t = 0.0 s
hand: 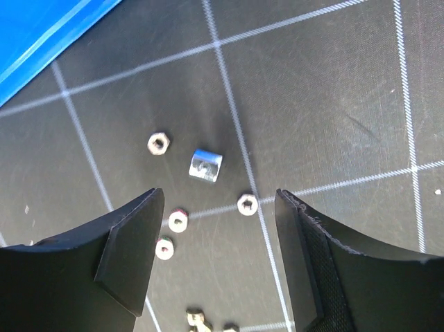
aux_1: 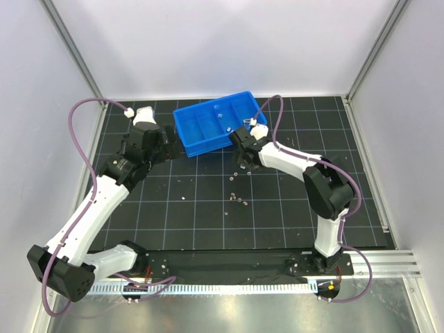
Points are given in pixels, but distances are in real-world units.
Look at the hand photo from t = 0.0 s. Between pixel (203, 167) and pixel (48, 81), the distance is 0.12 m.
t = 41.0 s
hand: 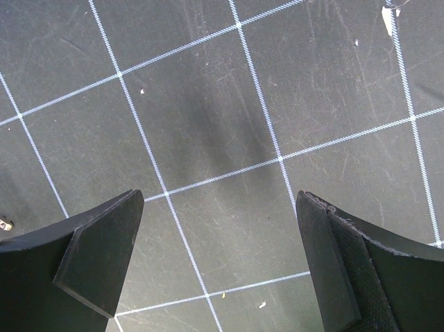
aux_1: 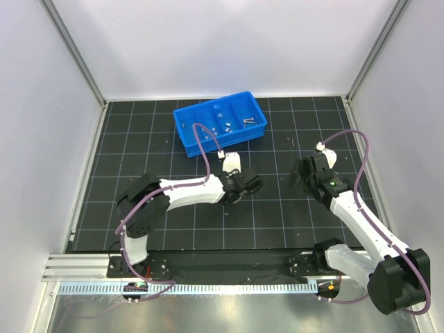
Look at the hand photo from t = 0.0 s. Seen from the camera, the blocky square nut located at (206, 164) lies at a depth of 0.19 m.
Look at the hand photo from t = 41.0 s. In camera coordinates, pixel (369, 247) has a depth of 0.08 m.
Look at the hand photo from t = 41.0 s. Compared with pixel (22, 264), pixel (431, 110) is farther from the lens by 0.14 m.
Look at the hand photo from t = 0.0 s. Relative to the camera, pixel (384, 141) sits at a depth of 0.17 m.
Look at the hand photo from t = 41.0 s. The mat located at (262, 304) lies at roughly 0.26 m from the camera.
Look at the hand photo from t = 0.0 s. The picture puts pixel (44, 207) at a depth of 0.21 m.
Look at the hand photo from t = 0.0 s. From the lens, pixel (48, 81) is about 0.18 m away.
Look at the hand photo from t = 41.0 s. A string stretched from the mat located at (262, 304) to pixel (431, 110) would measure 0.22 m.
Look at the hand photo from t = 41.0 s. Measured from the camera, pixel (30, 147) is 0.25 m away.
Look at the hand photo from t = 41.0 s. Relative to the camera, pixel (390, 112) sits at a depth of 0.21 m.
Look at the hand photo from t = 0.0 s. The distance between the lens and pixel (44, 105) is 0.19 m.
